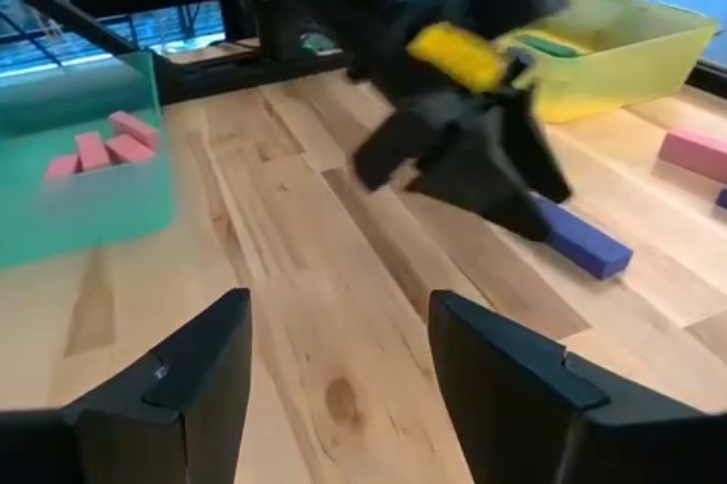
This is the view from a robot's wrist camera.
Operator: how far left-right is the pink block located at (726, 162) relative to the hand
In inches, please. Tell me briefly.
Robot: Just about 12.2 inches to the right.
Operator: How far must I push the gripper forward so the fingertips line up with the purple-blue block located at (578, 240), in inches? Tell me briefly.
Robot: Estimated 8.2 inches.
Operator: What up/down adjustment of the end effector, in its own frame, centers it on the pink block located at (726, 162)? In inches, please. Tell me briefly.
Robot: It's 1.4 inches down in the gripper's frame.
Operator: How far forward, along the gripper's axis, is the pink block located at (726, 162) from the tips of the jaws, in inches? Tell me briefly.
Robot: That'd be 10.9 inches.
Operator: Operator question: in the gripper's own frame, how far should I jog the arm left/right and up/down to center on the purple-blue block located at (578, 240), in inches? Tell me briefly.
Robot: Move 6.6 inches to the right and 2.8 inches down.
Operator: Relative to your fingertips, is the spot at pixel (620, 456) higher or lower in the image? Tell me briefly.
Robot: The spot at pixel (620, 456) is lower in the image.
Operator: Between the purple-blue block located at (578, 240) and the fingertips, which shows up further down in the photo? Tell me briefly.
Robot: The fingertips are further down in the photo.
